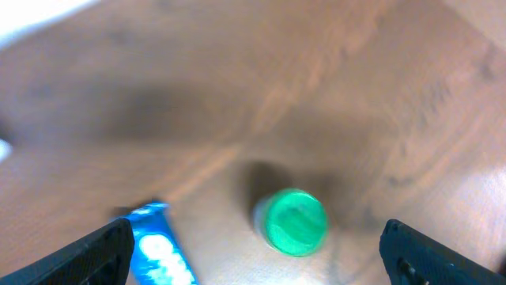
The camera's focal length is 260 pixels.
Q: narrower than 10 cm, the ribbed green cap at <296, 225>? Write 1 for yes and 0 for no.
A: 1
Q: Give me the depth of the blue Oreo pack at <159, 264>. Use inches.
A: It's roughly 11.7 in from the lens.
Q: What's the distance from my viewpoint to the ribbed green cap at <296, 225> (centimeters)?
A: Approximately 27.1 cm.
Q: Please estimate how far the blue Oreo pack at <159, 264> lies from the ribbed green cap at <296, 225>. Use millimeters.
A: 165 mm or so.
